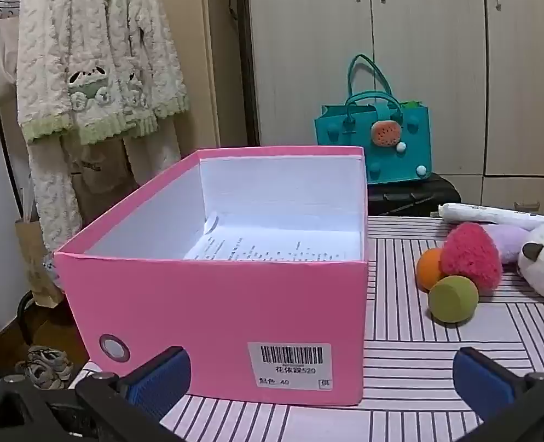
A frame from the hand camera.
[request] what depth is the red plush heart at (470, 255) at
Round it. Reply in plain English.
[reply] The red plush heart at (470, 255) appears at a camera distance of 33 cm.
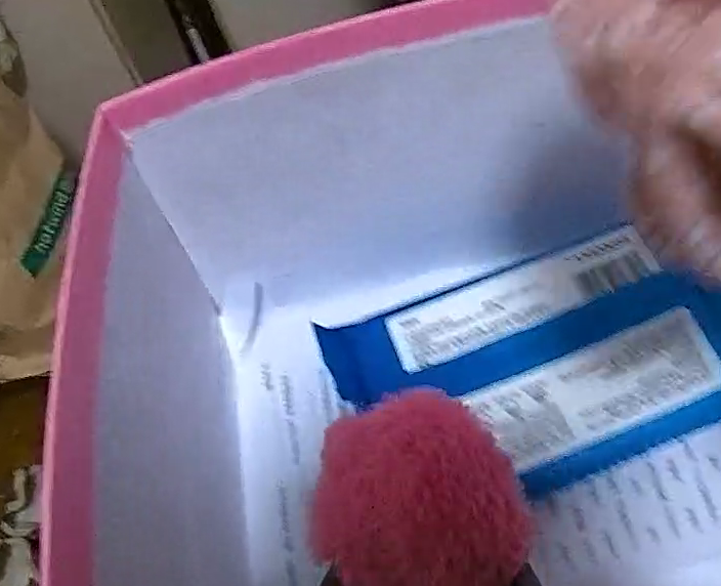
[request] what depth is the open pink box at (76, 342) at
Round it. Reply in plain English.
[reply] The open pink box at (76, 342) appears at a camera distance of 16 cm.
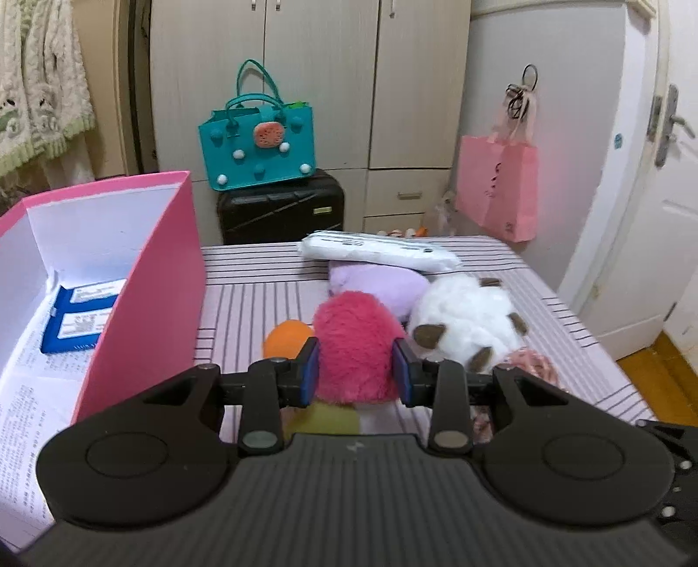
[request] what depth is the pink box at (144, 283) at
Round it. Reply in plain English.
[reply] The pink box at (144, 283) appears at a camera distance of 14 cm.
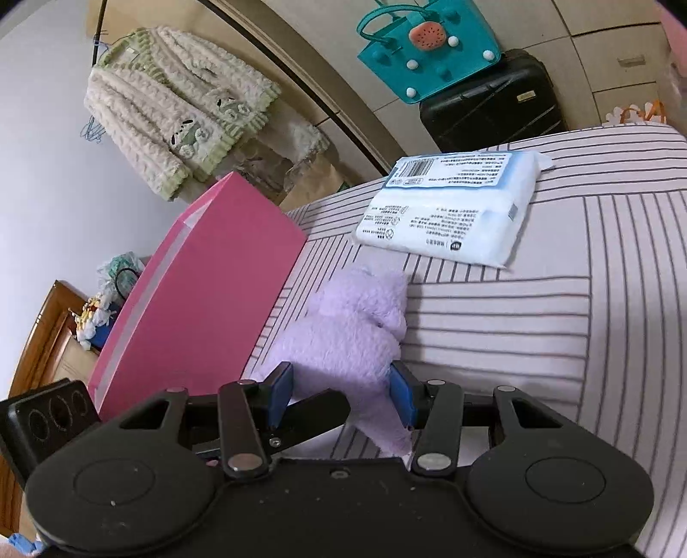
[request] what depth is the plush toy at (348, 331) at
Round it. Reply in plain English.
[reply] The plush toy at (348, 331) appears at a camera distance of 15 cm.
